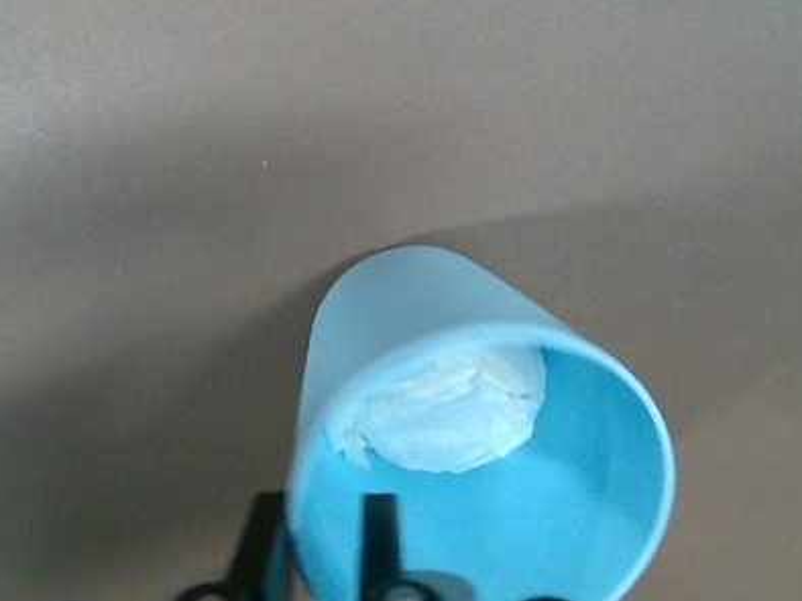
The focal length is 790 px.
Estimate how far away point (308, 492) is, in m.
0.16
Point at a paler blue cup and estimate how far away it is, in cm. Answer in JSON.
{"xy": [562, 518], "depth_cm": 16.9}
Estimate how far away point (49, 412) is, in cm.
22.9
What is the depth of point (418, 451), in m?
0.19
